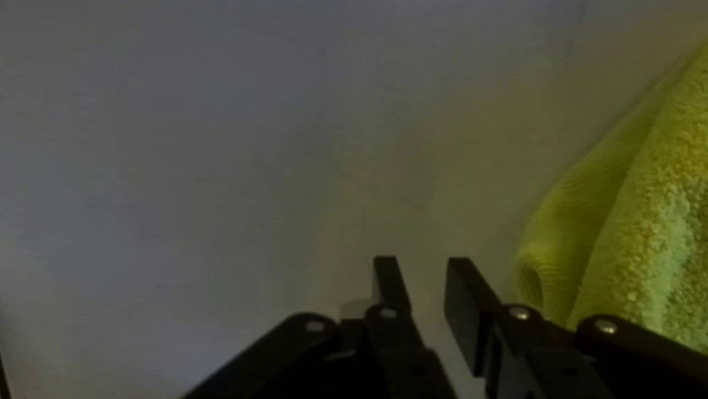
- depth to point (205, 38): 244mm
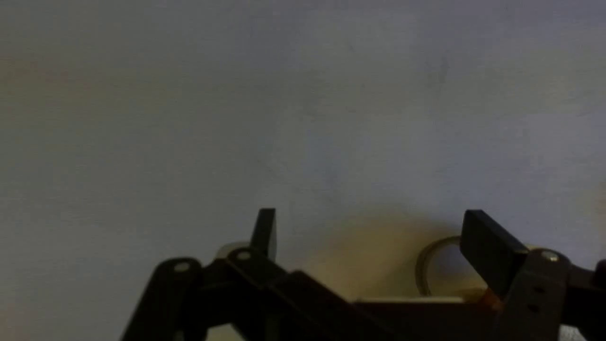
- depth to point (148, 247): 229mm
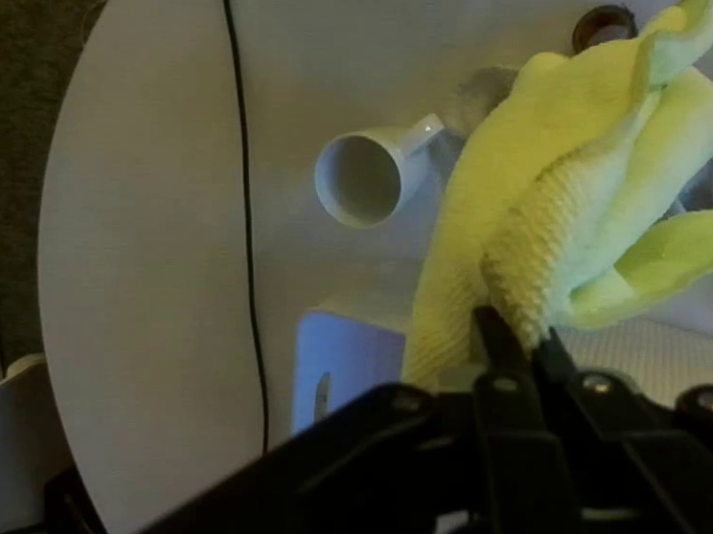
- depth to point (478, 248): 165mm
